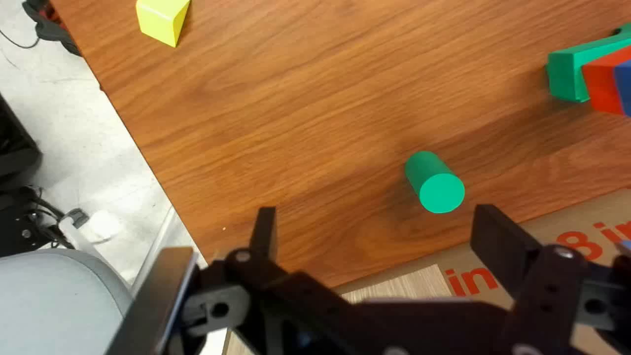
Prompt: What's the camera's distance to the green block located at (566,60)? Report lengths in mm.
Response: Approximately 222 millimeters.

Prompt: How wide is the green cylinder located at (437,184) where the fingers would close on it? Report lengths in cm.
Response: Approximately 2.9 centimeters.

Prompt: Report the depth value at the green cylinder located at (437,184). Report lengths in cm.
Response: Approximately 25.2 centimeters.

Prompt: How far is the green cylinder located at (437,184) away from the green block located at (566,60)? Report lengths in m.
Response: Approximately 0.107 meters.

